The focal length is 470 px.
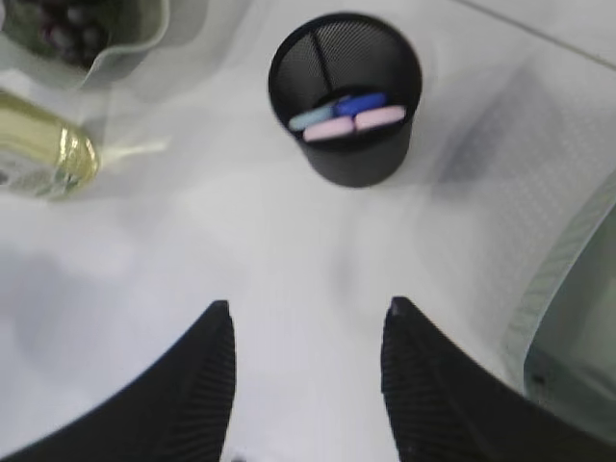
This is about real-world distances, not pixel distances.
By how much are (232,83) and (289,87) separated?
111 mm

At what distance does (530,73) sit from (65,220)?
36.7 cm

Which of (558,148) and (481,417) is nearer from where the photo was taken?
(481,417)

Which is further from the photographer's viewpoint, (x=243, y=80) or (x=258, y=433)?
(x=243, y=80)

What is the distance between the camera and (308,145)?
24.8cm

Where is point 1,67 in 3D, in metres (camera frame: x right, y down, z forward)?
(-0.227, -0.107, 0.349)

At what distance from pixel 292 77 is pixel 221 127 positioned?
10.7 cm

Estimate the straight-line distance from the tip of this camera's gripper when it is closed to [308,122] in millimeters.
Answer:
142

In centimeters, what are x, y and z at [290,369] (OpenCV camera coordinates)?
(-1.4, 11.0, 33.3)

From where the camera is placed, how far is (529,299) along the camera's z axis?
0.851 ft

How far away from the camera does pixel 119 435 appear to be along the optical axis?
65mm

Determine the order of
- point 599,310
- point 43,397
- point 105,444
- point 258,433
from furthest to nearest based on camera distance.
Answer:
point 43,397 → point 258,433 → point 599,310 → point 105,444

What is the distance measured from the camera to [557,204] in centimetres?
32.0

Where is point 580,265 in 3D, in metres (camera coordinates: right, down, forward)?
(0.175, 0.034, 0.307)

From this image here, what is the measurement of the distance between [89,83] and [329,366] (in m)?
0.298

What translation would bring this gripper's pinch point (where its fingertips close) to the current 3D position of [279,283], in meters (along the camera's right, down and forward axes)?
(-0.021, 0.026, 0.222)

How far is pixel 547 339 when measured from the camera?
0.306m

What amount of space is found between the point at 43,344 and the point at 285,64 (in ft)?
0.926

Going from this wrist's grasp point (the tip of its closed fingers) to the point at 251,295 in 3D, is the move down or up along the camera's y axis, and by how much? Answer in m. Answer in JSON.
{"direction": "down", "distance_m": 0.035}

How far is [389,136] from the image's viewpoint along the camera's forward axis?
242 mm

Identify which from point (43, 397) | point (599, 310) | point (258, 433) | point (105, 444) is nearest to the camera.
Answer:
point (105, 444)

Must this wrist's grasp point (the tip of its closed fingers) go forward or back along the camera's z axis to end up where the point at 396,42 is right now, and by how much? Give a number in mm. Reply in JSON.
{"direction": "forward", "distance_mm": 139}

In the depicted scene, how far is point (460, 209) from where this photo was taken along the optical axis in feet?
1.083

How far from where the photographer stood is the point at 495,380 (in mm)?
81

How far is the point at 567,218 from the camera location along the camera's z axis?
318 millimetres

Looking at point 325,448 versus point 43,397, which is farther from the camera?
point 43,397

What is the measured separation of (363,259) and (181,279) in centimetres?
13.7
